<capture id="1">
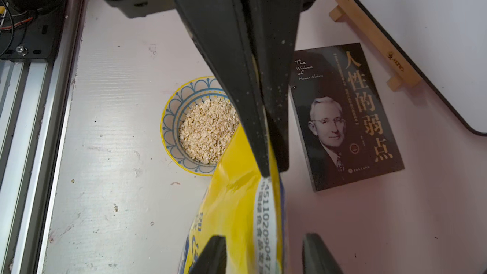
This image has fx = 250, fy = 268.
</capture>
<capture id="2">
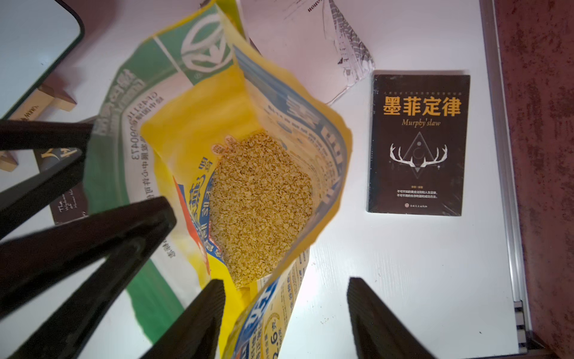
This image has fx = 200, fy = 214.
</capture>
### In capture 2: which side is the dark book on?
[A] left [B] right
B

